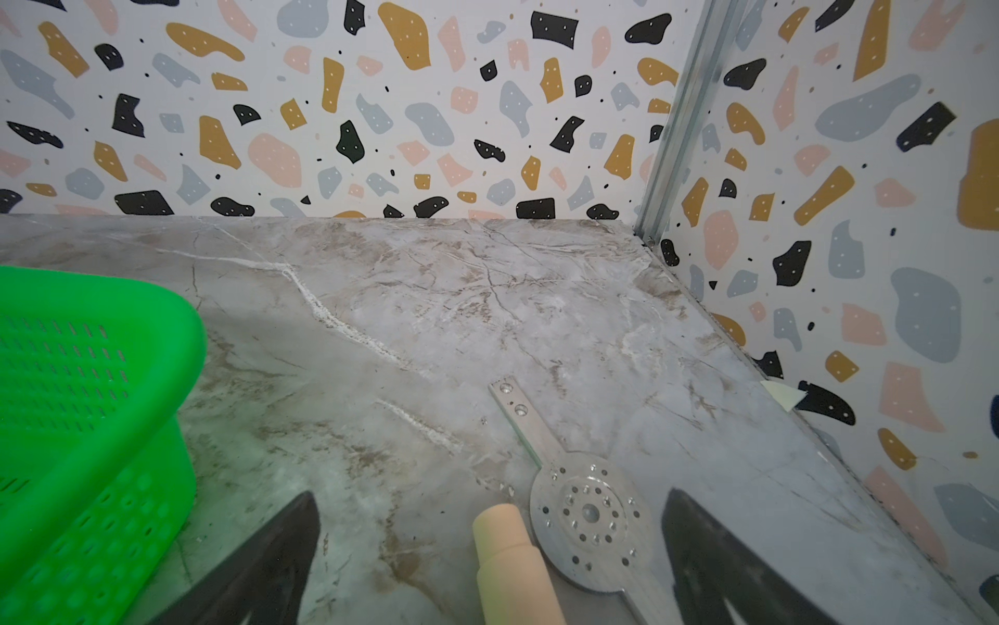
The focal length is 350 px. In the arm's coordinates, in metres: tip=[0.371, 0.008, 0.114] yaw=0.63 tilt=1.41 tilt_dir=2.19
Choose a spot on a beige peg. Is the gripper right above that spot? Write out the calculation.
Beige peg: pixel (508, 558)
Spot straight below the gripper: below the picture
Gap right in the picture ≈ 0.013 m
Gap up in the picture ≈ 0.016 m
Picture right, in the arm's axes = (cos(yaw), sin(yaw)) = (cos(0.63), sin(0.63)) = (0.808, 0.589)
Picture up, in the arm's axes = (-sin(yaw), cos(yaw)) = (-0.589, 0.808)
Move = gap right · picture right + gap up · picture up = 0.013 · (0.808, 0.589) + 0.016 · (-0.589, 0.808) = (0.001, 0.021) m
Goal = tip + move = (0.371, 0.008) + (0.001, 0.021) = (0.372, 0.029) m
Length of the move = √(0.001² + 0.021²) = 0.021 m
Lined up (within 0.02 m)? 0.021 ≥ 0.02, so no
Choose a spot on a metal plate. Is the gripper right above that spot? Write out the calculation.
Metal plate: pixel (589, 514)
Spot straight below the gripper: below the picture
Gap right in the picture ≈ 0.063 m
Gap up in the picture ≈ 0.047 m
Picture right, in the arm's axes = (cos(yaw), sin(yaw)) = (cos(0.63), sin(0.63)) = (0.808, 0.589)
Picture up, in the arm's axes = (-sin(yaw), cos(yaw)) = (-0.589, 0.808)
Move = gap right · picture right + gap up · picture up = 0.063 · (0.808, 0.589) + 0.047 · (-0.589, 0.808) = (0.023, 0.075) m
Goal = tip + move = (0.371, 0.008) + (0.023, 0.075) = (0.394, 0.083) m
Length of the move = √(0.023² + 0.075²) = 0.078 m
Lined up (within 0.02 m)? 0.078 ≥ 0.02, so no
